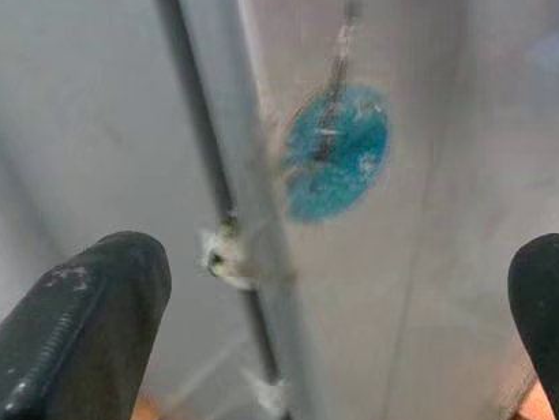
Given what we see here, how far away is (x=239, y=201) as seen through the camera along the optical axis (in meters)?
0.258

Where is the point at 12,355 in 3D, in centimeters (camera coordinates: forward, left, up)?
(6.2, 2.9, -1.6)

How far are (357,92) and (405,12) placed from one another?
0.048 metres

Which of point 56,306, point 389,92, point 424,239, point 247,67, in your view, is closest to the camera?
point 56,306

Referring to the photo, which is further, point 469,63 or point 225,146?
point 469,63

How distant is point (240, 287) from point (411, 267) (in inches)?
4.99

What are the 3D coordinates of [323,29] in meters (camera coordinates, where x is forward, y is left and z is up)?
(0.246, -0.019, 0.079)

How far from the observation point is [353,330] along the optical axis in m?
0.348

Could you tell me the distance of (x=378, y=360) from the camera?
0.382 m

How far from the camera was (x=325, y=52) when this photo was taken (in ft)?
0.823

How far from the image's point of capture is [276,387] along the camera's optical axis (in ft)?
1.171

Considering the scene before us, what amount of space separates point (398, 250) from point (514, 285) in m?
0.253

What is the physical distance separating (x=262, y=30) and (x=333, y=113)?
58 millimetres

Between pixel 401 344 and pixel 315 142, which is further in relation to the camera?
pixel 401 344

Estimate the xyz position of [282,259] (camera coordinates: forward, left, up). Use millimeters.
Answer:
(279, -2, -25)

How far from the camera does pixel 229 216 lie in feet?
0.899

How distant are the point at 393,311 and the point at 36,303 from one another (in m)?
0.327

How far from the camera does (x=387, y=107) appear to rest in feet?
0.961

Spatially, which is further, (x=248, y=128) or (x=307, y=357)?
(x=307, y=357)

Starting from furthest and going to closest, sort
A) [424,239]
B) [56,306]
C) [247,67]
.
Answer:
[424,239], [247,67], [56,306]

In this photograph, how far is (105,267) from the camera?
0.077 meters

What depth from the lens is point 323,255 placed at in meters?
0.300

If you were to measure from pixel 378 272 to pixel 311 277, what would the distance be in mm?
62
